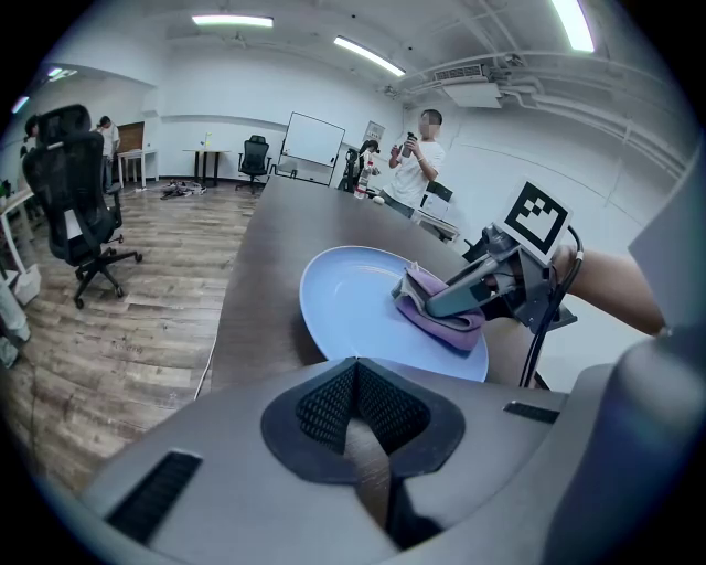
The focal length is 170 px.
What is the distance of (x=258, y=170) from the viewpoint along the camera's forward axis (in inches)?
115.28

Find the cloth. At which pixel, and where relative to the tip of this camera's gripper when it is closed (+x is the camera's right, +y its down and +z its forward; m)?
[448, 328], offset (0.108, 0.008, 0.072)

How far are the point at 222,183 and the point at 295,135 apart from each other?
201.9cm

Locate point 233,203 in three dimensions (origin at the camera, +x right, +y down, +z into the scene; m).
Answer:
(-1.993, -1.243, 2.289)

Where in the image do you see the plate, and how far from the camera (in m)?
(342, 305), 0.199 m

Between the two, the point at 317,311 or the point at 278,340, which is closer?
the point at 278,340

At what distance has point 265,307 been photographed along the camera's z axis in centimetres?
16.3

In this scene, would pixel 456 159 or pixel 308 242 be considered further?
pixel 456 159

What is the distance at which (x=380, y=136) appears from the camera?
3746mm

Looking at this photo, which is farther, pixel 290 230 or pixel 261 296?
pixel 290 230

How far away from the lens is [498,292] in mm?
142

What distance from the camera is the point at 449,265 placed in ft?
1.612

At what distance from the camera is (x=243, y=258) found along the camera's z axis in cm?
20.9

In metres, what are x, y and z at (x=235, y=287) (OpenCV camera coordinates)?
(-0.135, 0.011, 0.168)

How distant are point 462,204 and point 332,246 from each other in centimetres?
314.4

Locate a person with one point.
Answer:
[419,161]

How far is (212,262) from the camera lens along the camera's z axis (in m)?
1.190

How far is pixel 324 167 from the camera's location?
3.794m

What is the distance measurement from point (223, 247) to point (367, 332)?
5.907ft

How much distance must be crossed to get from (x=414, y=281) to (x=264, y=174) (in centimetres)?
409.3
